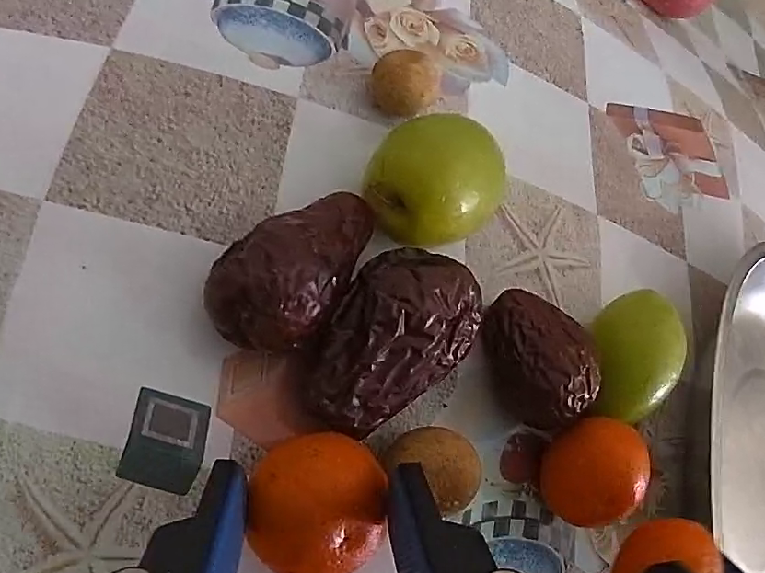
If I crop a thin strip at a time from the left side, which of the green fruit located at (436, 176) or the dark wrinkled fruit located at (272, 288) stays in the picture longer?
the green fruit
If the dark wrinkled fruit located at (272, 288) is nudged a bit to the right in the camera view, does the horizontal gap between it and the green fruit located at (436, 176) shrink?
yes
